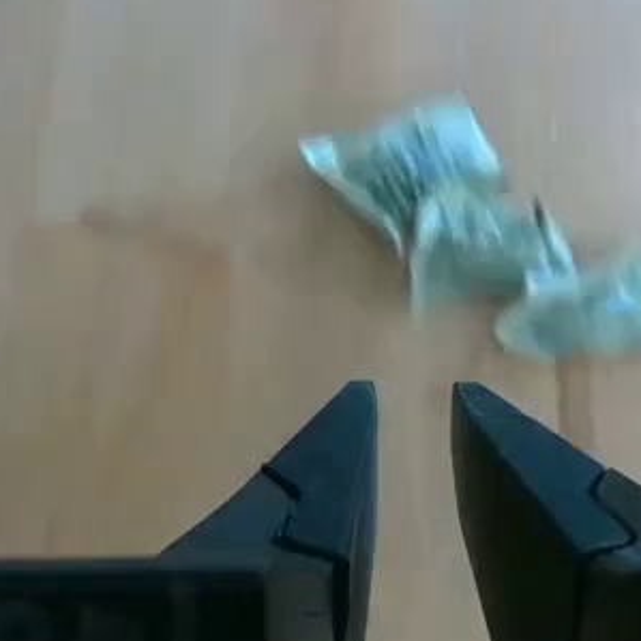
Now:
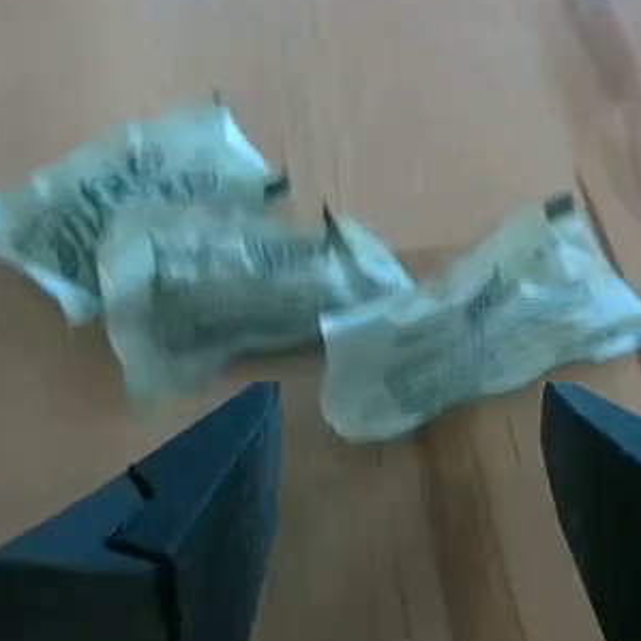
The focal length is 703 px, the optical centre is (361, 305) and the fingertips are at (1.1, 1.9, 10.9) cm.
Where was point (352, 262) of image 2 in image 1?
[549, 247]
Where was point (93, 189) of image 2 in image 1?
[401, 156]
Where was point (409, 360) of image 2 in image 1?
[552, 321]
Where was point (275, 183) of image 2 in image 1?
[504, 177]
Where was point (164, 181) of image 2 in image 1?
[443, 160]
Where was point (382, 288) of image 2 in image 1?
[561, 270]
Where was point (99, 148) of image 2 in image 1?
[400, 125]
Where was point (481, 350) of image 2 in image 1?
[591, 325]
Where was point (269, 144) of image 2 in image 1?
[492, 135]
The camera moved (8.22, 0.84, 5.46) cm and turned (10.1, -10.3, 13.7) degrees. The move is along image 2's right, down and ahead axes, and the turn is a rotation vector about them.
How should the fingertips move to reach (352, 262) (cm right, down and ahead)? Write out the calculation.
Match in image 1: (549, 247)
Lens distortion: small
With the camera's turn undone = (549, 247) rotated by (-10.1, 10.3, -13.7) degrees = (685, 309)
Shift in x = 685 - 352 = 333 px
Pixels from centre = 685 - 361 = 324 px
Depth = (focal length * move right - pixels from centre * move ahead) / shift = (703 * 8.22 - 324 * 5.46) / 333 = (5778.66 - 1769.04) / 333 = 4009.62 / 333 = 12.0 cm
Right of the camera = (x - centre x) * depth / focal length = (352 - 361) * 12.0 / 703 = -0.2 cm
Down from the camera = (y - centre y) * depth / focal length = (262 - 305) * 12.0 / 703 = -0.7 cm
Offset = (right, down, depth) - fingertips = (-0.2, -0.7, 12.0) - (1.1, 1.9, 10.9) = (-1.3, -2.6, 1.1) cm
Between the fingers? no
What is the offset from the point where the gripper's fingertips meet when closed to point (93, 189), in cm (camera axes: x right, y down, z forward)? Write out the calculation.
Match in image 1: (401, 156)
Lens distortion: small
With the camera's turn undone = (401, 156) rotated by (-10.1, 10.3, -13.7) degrees = (505, 259)
Shift in x = 505 - 93 = 412 px
Pixels from centre = 505 - 361 = 144 px
Depth = (focal length * move right - pixels from centre * move ahead) / shift = (703 * 8.22 - 144 * 5.46) / 412 = (5778.66 - 786.24) / 412 = 4992.42 / 412 = 12.1 cm
Right of the camera = (x - centre x) * depth / focal length = (93 - 361) * 12.1 / 703 = -4.6 cm
Down from the camera = (y - centre y) * depth / focal length = (189 - 305) * 12.1 / 703 = -2.0 cm
Offset = (right, down, depth) - fingertips = (-4.6, -2.0, 12.1) - (1.1, 1.9, 10.9) = (-5.7, -3.9, 1.2) cm
Between the fingers? no
